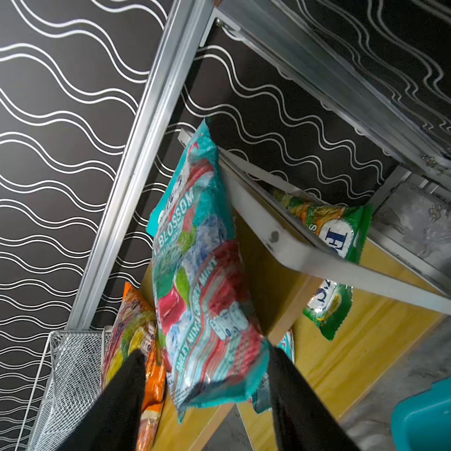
The Euclidean distance from the gripper fingertips to the teal snack packet at pixel (201, 273) is 0.045 m.
The Euclidean distance from the gripper fingertips to the orange packet at pixel (132, 335) is 0.159 m.
